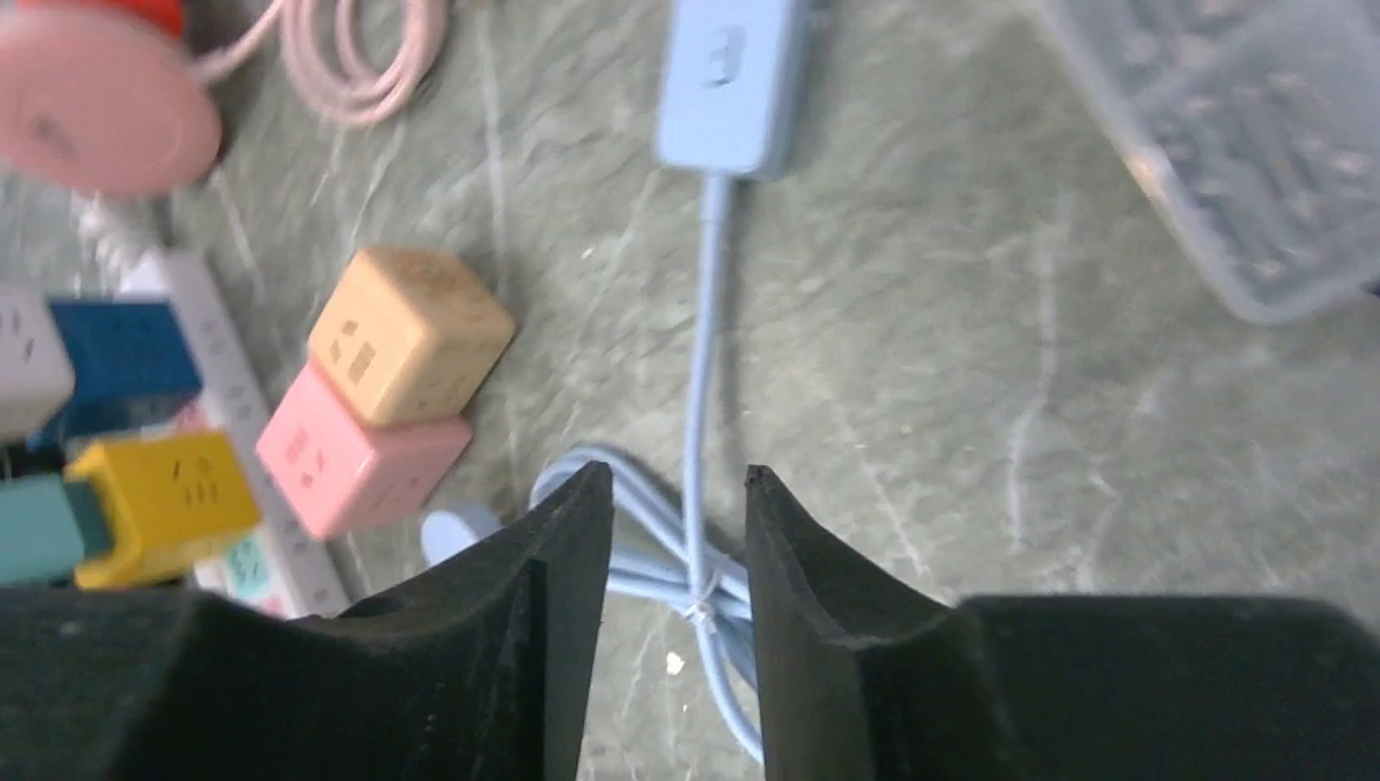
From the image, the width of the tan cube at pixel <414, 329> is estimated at 7.1 centimeters.
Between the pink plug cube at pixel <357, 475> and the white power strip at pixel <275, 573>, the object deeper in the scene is the white power strip.
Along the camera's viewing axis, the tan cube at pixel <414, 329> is 27.6 centimeters out.
